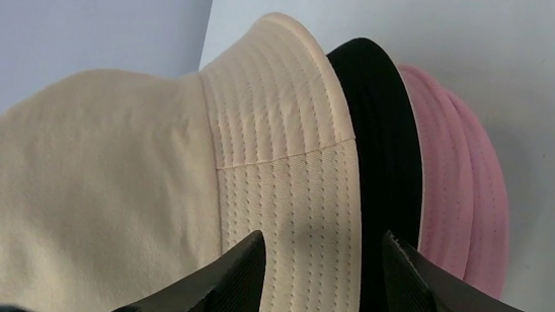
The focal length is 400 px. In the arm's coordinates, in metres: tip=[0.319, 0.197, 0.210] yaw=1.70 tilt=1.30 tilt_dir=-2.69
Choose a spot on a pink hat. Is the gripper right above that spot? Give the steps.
Pink hat: pixel (464, 211)
Where the gripper would land: (354, 236)
Offset right in the picture: about 0.018 m
Offset up in the picture: about 0.015 m
Picture right, in the arm's axes = (cos(yaw), sin(yaw)) = (cos(1.70), sin(1.70)) = (-0.129, 0.992)
Picture up, in the arm's axes = (-sin(yaw), cos(yaw)) = (-0.992, -0.129)
Move = offset right * picture right + offset up * picture up = 0.018 * (-0.129, 0.992) + 0.015 * (-0.992, -0.129) = (-0.017, 0.016) m
Target = tip + move = (0.319, 0.197) + (-0.017, 0.016) = (0.302, 0.213) m
Distance to move = sqrt((-0.017)^2 + 0.016^2) = 0.023 m
Lined up (within 0.02 m)? 0.023 >= 0.02, so no
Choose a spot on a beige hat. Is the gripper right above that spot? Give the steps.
Beige hat: pixel (138, 175)
Where the gripper would land: (354, 236)
Offset right in the picture: about -0.059 m
Offset up in the picture: about 0.025 m
Picture right, in the arm's axes = (cos(yaw), sin(yaw)) = (cos(1.70), sin(1.70)) = (-0.129, 0.992)
Picture up, in the arm's axes = (-sin(yaw), cos(yaw)) = (-0.992, -0.129)
Move = offset right * picture right + offset up * picture up = -0.059 * (-0.129, 0.992) + 0.025 * (-0.992, -0.129) = (-0.017, -0.062) m
Target = tip + move = (0.319, 0.197) + (-0.017, -0.062) = (0.302, 0.135) m
Distance to move = sqrt((-0.017)^2 + (-0.062)^2) = 0.064 m
Lined up (within 0.02 m)? 0.064 >= 0.02, so no
